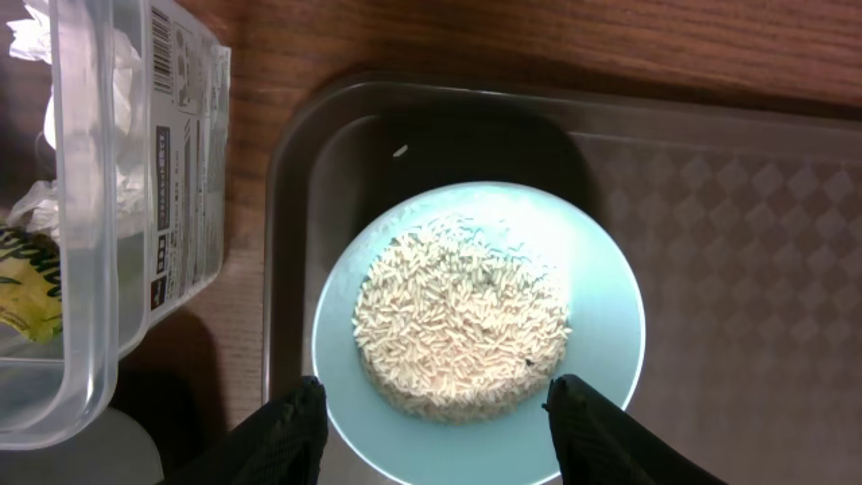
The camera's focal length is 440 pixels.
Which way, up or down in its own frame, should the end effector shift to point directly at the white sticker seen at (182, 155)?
up
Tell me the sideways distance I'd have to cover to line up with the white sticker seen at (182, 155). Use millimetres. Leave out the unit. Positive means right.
-81
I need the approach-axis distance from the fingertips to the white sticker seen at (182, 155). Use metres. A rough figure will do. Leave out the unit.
0.07
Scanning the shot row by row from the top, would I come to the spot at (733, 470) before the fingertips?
no
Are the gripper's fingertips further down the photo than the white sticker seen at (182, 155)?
yes
